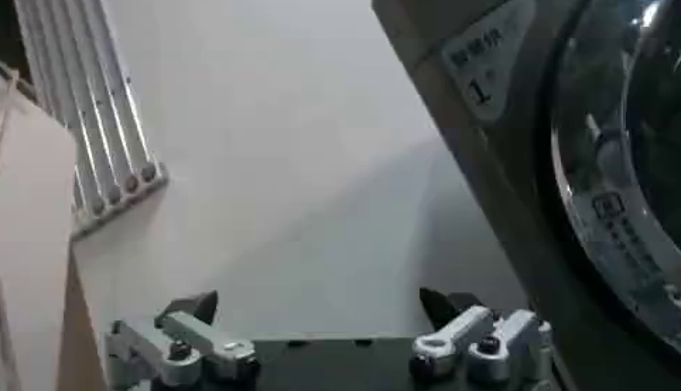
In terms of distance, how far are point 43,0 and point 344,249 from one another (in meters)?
1.913

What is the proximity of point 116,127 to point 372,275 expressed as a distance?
1189mm

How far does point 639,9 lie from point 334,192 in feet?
3.370

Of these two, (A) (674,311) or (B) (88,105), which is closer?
(A) (674,311)

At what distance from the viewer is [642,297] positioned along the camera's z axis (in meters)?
0.477

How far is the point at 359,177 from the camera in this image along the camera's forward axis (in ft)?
4.701

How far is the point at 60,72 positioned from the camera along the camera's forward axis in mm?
1975

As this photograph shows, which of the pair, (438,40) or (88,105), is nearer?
(438,40)

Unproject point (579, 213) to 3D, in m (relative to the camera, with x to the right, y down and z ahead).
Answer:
(0.245, 0.019, 0.500)

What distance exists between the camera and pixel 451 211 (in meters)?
1.325

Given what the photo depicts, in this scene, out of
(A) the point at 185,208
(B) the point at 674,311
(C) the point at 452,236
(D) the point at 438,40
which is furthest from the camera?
(A) the point at 185,208

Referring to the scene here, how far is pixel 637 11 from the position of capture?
0.502 meters

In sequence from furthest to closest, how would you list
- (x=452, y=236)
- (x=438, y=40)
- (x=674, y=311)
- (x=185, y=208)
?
(x=185, y=208) > (x=452, y=236) > (x=438, y=40) > (x=674, y=311)

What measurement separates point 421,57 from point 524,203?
0.231 meters

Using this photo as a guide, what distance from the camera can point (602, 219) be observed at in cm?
48.8

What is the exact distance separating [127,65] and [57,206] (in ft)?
2.526

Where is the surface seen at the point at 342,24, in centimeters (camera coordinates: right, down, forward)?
(0.5, -55.5, 151.5)

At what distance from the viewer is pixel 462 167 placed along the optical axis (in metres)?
0.626

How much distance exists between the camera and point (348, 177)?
1.446 meters

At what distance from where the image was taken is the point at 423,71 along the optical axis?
634 mm

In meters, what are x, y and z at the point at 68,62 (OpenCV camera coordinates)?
(-1.206, -0.589, 1.963)

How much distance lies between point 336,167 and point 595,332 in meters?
0.994

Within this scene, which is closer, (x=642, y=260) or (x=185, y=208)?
(x=642, y=260)
